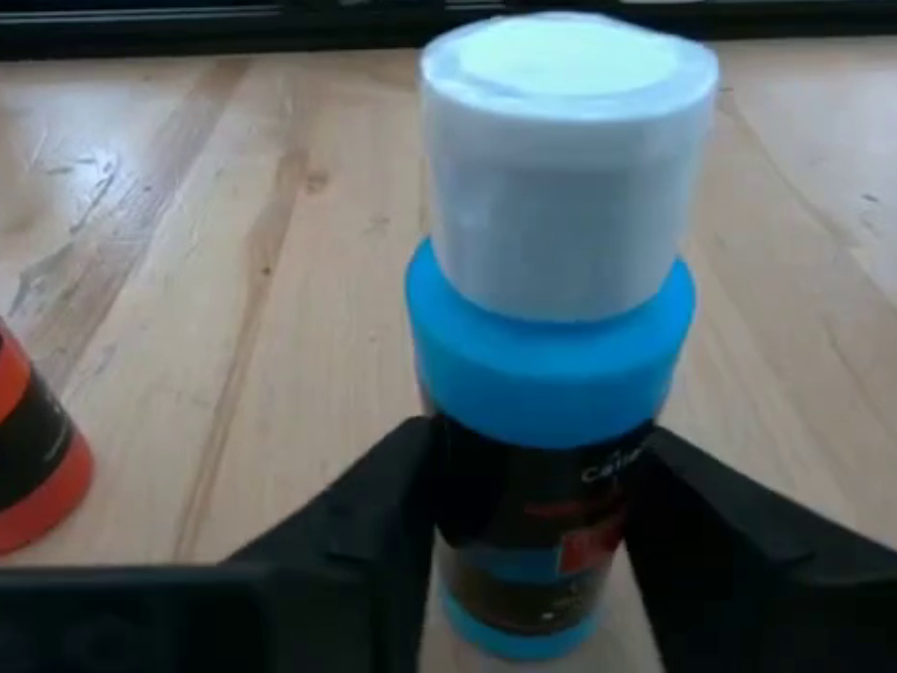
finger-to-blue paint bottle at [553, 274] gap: 5.4 cm
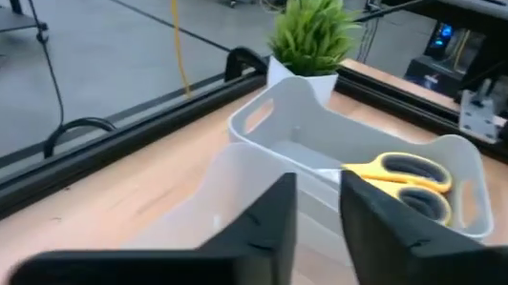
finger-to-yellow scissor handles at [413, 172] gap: 20.3 cm
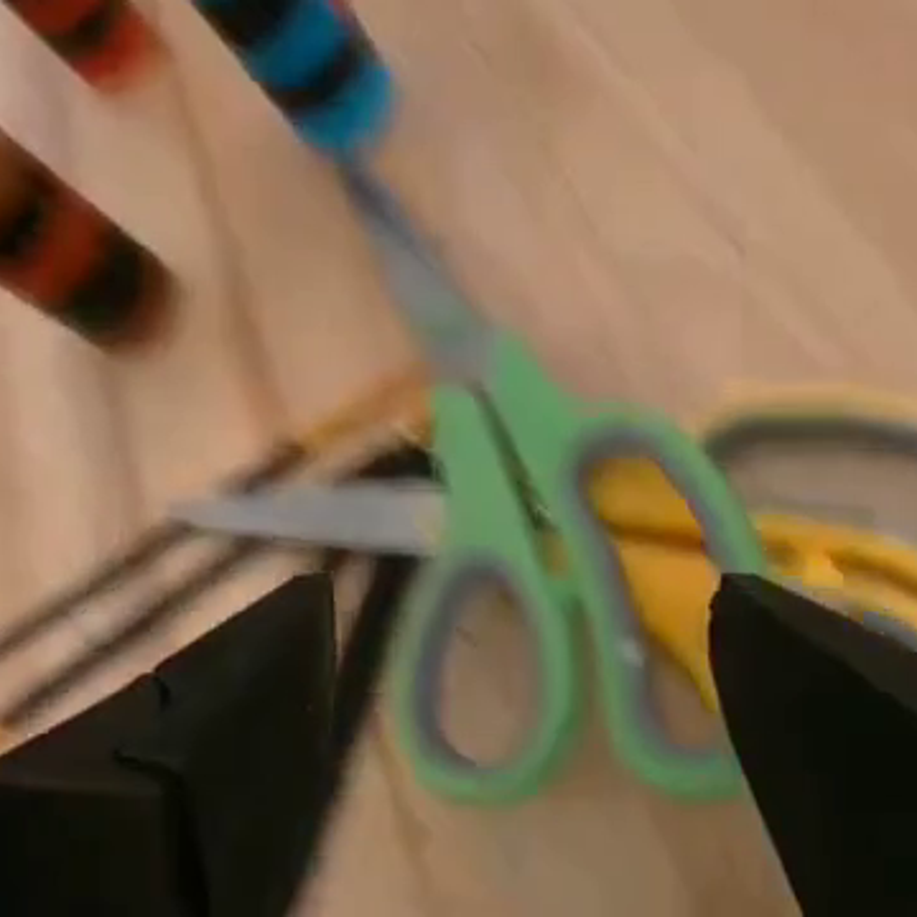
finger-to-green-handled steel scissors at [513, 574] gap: 5.6 cm
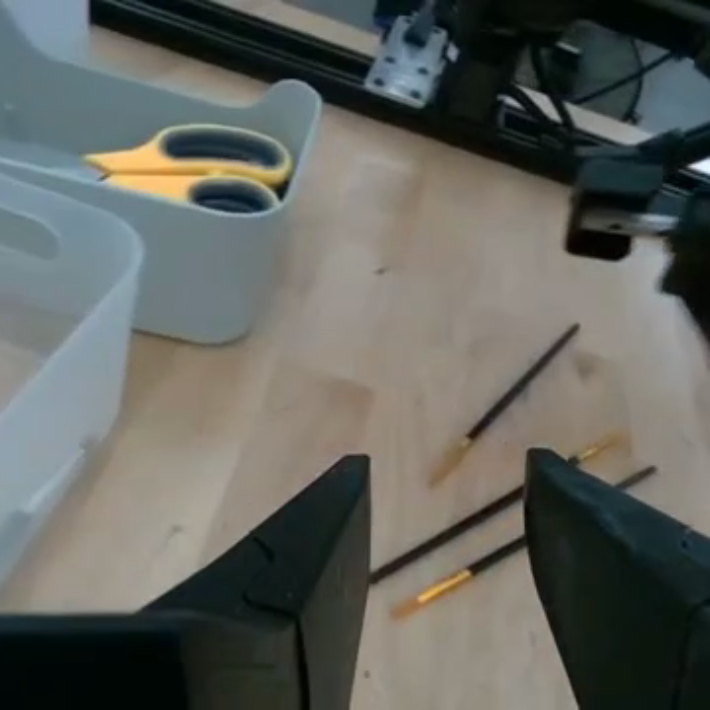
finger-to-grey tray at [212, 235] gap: 17.4 cm
